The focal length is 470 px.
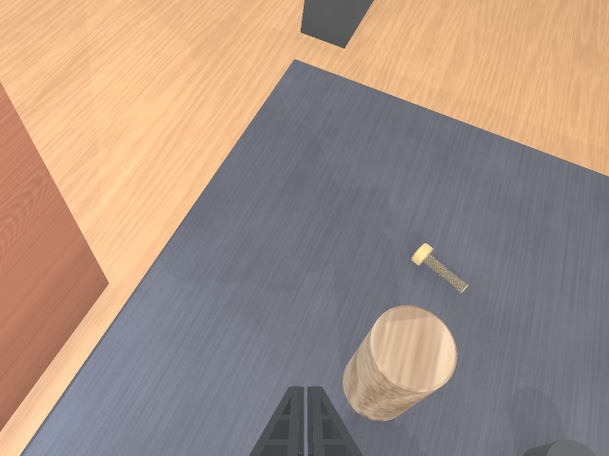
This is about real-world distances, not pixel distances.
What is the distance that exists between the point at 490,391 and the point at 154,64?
128.3cm

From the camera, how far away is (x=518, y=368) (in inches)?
8.68

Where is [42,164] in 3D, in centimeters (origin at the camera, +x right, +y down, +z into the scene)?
(-34.4, -8.3, 62.2)

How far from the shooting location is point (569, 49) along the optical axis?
1.541 metres

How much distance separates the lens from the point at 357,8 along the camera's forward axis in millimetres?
1342

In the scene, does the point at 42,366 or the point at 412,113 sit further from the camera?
the point at 42,366

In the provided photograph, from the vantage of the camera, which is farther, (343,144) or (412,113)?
(412,113)

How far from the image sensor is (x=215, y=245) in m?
0.236

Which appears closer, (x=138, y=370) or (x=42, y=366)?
(x=138, y=370)

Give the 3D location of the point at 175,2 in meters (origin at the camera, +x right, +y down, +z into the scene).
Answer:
(-0.390, -0.684, 1.433)

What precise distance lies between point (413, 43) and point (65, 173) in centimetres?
106.0

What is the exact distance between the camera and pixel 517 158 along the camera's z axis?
293 mm

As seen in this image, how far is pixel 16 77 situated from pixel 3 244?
0.786 meters

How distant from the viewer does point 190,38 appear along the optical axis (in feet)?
4.441

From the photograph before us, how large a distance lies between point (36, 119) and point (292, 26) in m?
0.764

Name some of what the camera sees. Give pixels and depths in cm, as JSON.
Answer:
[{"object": "cylinder", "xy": [399, 363], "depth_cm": 15.9}, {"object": "bolt", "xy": [437, 267], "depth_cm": 23.6}]

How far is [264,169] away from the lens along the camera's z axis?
26.5cm

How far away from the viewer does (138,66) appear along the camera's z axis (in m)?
1.270
